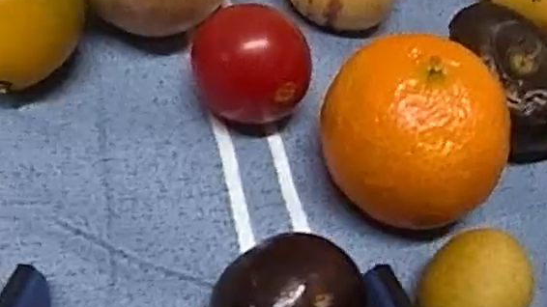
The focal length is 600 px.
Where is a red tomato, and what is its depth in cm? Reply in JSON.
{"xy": [250, 64], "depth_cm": 13.7}
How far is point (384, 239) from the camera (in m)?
0.14
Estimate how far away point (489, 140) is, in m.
0.12
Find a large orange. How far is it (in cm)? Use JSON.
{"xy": [413, 131], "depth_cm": 11.6}
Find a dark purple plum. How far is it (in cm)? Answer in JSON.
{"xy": [284, 301], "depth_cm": 10.2}
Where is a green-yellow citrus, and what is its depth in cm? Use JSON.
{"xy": [13, 12], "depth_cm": 13.4}
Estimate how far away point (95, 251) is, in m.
0.13
